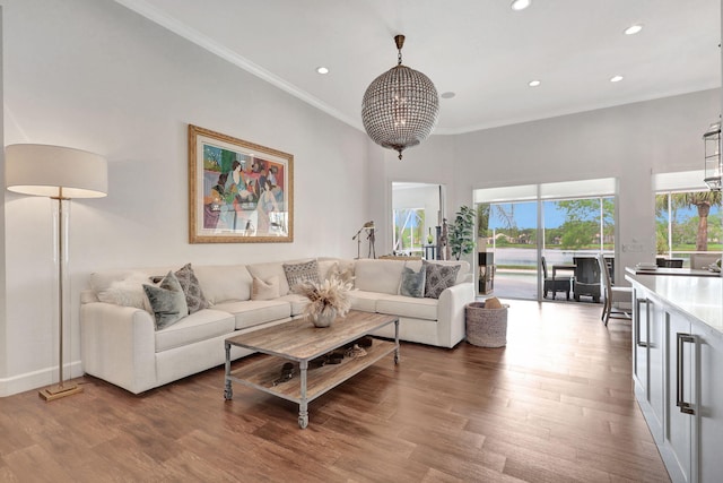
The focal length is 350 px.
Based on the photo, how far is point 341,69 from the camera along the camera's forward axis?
446 centimetres

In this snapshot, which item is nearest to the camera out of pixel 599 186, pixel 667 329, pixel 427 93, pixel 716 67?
pixel 667 329

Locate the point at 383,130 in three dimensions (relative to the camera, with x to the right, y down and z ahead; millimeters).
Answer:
(177, -891, 2781)

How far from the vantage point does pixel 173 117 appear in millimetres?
3598

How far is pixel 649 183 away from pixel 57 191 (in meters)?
7.52

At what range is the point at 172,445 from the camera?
6.24 feet

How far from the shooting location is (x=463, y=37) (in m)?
3.78

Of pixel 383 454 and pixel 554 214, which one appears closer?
pixel 383 454

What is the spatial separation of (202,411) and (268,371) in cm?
47

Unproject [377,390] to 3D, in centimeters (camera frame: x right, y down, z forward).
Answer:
(12, 112, 259)

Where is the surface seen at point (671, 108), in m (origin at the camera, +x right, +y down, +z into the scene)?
(4.79, -2.06, 5.33)

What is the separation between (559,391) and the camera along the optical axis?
101 inches

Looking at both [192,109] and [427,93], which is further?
[192,109]

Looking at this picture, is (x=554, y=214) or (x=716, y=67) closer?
(x=716, y=67)

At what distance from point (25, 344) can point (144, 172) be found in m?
1.68

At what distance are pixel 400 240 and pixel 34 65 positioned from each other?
7183 millimetres

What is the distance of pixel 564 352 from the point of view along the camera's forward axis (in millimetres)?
3473

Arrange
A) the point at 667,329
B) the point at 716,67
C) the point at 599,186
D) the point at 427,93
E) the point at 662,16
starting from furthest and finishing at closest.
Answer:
1. the point at 599,186
2. the point at 716,67
3. the point at 662,16
4. the point at 427,93
5. the point at 667,329

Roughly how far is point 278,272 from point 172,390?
1913 mm

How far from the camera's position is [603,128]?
5770 mm

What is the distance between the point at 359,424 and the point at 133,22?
400cm

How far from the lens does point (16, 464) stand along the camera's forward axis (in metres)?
1.75

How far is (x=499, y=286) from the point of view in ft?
23.1
